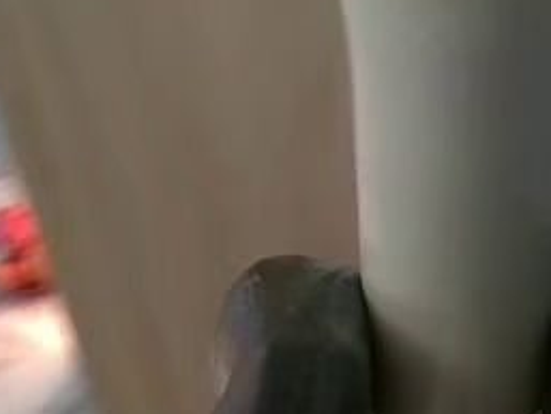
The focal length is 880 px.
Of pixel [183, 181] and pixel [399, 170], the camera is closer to pixel [399, 170].
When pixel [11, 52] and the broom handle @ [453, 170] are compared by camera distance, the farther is pixel [11, 52].
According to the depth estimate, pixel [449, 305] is eight centimetres from the camera.
